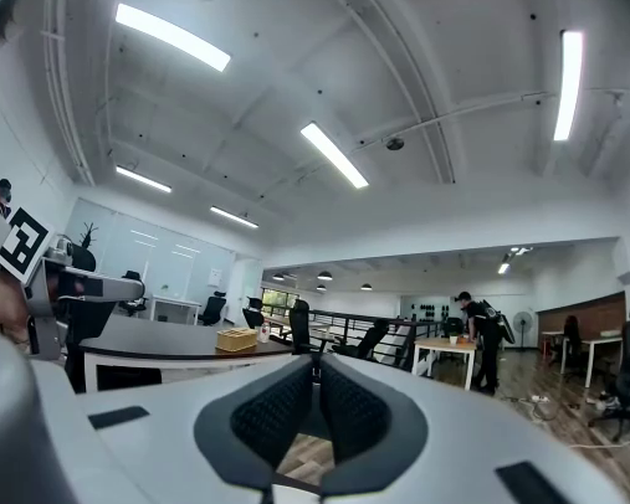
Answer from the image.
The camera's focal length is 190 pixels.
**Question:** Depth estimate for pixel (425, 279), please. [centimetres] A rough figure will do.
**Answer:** 525

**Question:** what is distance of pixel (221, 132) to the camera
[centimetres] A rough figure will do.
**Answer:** 288

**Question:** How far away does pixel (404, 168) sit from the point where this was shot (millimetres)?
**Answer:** 3009

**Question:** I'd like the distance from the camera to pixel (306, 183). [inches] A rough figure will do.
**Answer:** 161

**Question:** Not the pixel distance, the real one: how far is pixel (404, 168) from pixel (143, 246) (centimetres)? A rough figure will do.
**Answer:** 589

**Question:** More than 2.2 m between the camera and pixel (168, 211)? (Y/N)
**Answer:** Y.

